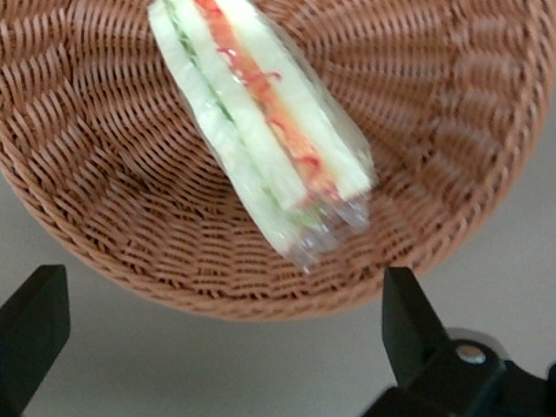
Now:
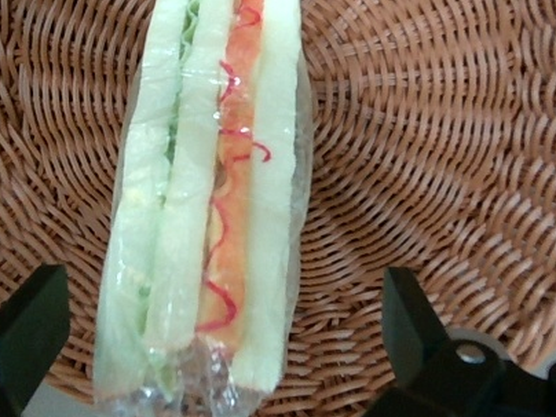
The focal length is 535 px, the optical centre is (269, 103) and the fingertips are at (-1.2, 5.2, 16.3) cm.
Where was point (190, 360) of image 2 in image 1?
[314, 202]
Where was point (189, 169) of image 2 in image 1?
[241, 114]
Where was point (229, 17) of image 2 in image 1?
[203, 23]
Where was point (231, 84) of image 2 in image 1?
[231, 56]
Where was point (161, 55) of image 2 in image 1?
[184, 73]
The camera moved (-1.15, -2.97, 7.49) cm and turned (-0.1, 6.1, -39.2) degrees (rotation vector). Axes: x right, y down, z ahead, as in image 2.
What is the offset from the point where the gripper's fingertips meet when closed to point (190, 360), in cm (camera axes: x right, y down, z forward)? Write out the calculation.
In image 1: (314, 202)
Lens distortion: small
With the camera's turn undone = (314, 202) rotated by (0.1, -6.1, 39.2) degrees = (189, 189)
Disparity in y = 189 - 360 = -171 px
Pixels from centre = 189 - 103 = 86 px
Depth = (focal length * move down - pixels from centre * move ahead) / disparity = (535 * (-2.97) - 86 * 7.49) / (-171) = (-1588.95 - 644.14) / (-171) = -2233.09 / (-171) = 13.1 cm
Right of the camera = (x - centre x) * depth / focal length = (190 - 269) * 13.1 / 535 = -1.9 cm
Down from the camera = (y - centre y) * depth / focal length = (360 - 103) * 13.1 / 535 = 6.3 cm
From the fingertips = (right, down, depth) - fingertips = (-1.9, 6.3, 13.1) - (-1.2, 5.2, 16.3) = (-0.7, 1.1, -3.2) cm
Would the fingertips close on that exact spot? maybe
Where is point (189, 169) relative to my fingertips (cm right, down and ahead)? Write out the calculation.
In image 1: (241, 114)
Lens distortion: small
With the camera's turn undone = (241, 114) rotated by (0.1, -6.1, 39.2) degrees = (187, 74)
Disparity in y = 74 - 169 = -95 px
Pixels from centre = 74 - 103 = -29 px
Depth = (focal length * move down - pixels from centre * move ahead) / disparity = (535 * (-2.97) - (-29) * 7.49) / (-95) = (-1588.95 - (-217.21)) / (-95) = -1371.74 / (-95) = 14.4 cm
Right of the camera = (x - centre x) * depth / focal length = (189 - 269) * 14.4 / 535 = -2.2 cm
Down from the camera = (y - centre y) * depth / focal length = (169 - 103) * 14.4 / 535 = 1.8 cm
From the fingertips = (right, down, depth) - fingertips = (-2.2, 1.8, 14.4) - (-1.2, 5.2, 16.3) = (-1.0, -3.4, -1.9) cm
Would the fingertips close on that exact spot? no
